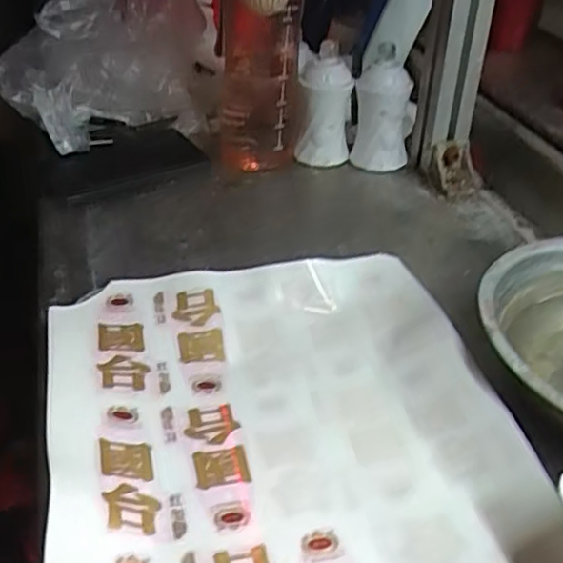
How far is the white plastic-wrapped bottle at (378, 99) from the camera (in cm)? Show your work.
Edges: (389, 41), (378, 173)
True span ≈ 13.5 cm
Span in the image = √((389 − 378)² + (173 − 41)²) = 132 px
Focal length ≈ 680 px
Depth = focal length × true span / span in the image = 680 × 13.5 / 132 = 69.5 cm
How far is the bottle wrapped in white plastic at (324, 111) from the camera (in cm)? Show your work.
Edges: (329, 39), (321, 168)
True span ≈ 13.6 cm
Span in the image = √((329 − 321)² + (168 − 39)²) = 129 px
Depth = focal length × true span / span in the image = 680 × 13.6 / 129 = 71.7 cm
